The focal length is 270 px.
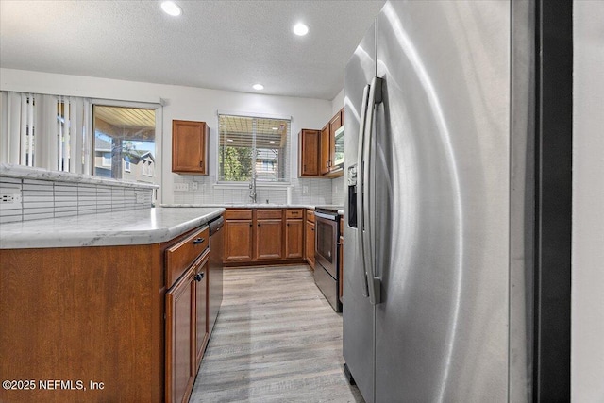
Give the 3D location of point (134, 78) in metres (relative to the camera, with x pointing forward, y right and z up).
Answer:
(3.89, -2.45, 1.79)

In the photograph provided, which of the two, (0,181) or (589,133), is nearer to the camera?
(589,133)

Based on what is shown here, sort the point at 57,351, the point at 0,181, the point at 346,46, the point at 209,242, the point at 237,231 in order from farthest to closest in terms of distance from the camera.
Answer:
1. the point at 237,231
2. the point at 346,46
3. the point at 209,242
4. the point at 0,181
5. the point at 57,351

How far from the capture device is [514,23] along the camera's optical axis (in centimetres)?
51

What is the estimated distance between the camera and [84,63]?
3.48m

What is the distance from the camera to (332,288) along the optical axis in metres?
2.37

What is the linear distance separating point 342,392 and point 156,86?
4548 mm

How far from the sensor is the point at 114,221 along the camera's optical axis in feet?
3.62

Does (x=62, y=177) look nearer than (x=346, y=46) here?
Yes

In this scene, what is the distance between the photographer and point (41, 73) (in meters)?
3.73

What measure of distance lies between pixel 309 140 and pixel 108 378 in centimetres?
395

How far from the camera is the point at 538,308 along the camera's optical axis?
52 centimetres

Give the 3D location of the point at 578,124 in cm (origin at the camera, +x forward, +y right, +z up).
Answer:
(50, 52, 15)

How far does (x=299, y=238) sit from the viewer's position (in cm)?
385

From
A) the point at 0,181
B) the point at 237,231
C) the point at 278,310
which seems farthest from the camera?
the point at 237,231

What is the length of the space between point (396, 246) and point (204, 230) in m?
1.06

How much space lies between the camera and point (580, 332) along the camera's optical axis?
497mm

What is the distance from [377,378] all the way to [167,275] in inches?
34.6

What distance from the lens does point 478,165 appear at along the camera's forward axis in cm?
58

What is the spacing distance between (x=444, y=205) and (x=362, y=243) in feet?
1.44

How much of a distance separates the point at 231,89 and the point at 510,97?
14.2 ft

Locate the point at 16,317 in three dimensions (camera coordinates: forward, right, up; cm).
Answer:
(72, -78, -32)

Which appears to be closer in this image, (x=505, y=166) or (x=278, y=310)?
(x=505, y=166)
